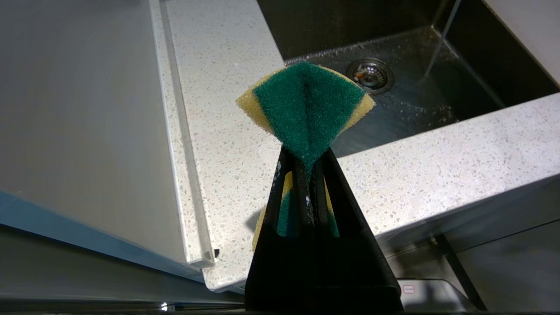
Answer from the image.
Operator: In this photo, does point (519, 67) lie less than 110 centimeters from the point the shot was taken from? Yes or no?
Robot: Yes.
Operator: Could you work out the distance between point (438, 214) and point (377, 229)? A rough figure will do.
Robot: 7 centimeters.
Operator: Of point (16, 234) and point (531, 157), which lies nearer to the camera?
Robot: Point (16, 234).
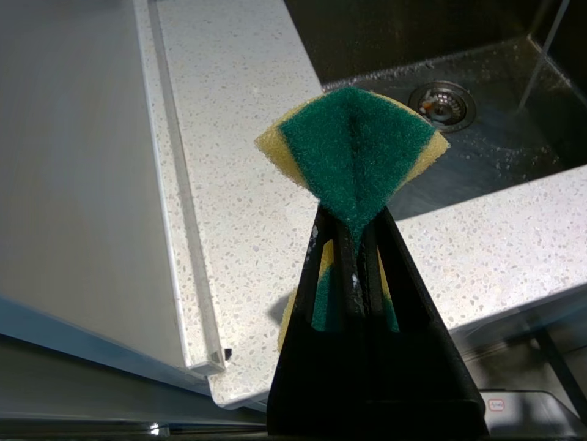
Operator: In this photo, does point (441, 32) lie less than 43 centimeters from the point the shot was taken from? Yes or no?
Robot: No.
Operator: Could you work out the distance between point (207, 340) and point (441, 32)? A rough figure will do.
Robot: 60 centimeters.
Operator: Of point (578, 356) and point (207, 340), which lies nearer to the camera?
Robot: Point (207, 340).
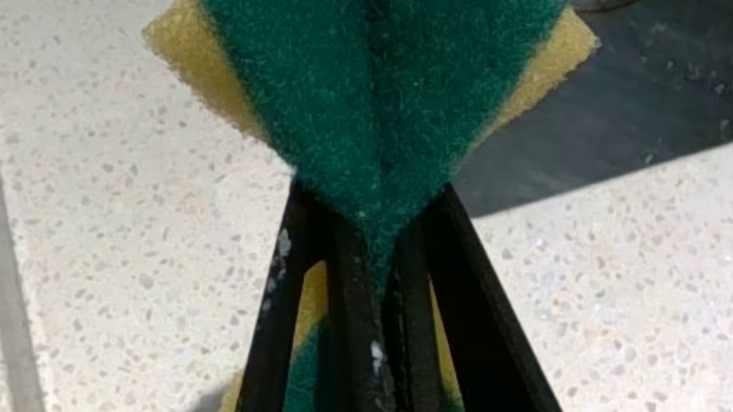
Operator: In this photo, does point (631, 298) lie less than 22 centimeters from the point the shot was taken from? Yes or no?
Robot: No.
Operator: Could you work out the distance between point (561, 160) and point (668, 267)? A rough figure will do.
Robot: 23 centimeters.
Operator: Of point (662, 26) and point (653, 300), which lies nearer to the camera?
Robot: Point (653, 300).
